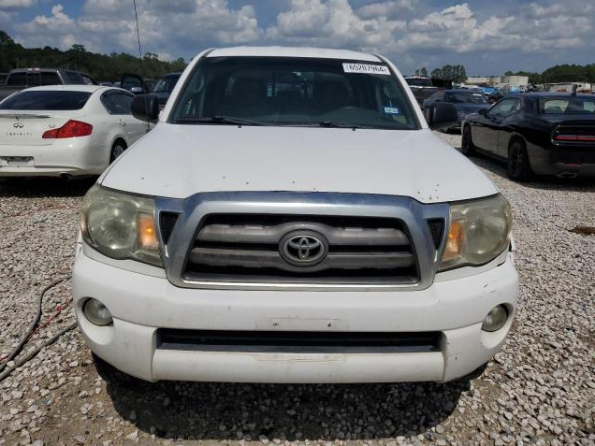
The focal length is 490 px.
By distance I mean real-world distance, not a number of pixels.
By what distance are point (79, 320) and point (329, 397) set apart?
1.29 m

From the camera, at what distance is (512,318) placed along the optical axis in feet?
7.19

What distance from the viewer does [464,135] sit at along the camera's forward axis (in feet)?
38.0

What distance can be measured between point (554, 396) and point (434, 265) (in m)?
1.27

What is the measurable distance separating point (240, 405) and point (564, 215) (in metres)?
5.68

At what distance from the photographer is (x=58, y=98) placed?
7058 millimetres

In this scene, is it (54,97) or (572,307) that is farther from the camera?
(54,97)

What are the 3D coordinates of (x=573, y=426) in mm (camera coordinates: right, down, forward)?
(1344, 995, 2384)

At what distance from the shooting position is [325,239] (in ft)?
6.34

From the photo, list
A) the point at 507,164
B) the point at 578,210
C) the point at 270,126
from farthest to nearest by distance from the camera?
1. the point at 507,164
2. the point at 578,210
3. the point at 270,126

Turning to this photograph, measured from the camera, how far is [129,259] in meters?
2.03

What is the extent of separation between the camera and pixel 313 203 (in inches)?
75.4

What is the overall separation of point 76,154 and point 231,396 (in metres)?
5.19

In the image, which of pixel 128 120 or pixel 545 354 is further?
pixel 128 120

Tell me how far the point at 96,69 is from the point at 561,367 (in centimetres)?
5922

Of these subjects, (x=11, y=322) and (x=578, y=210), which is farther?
(x=578, y=210)

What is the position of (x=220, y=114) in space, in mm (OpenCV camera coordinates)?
(-511, -719, 3238)

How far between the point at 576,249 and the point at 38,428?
4996 millimetres

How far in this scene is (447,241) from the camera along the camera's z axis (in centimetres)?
203

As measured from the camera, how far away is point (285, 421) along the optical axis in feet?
7.80

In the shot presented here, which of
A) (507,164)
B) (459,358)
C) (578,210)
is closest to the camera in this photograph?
(459,358)

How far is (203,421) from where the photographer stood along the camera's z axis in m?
2.35

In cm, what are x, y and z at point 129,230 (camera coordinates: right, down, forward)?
(-70, 3, 205)
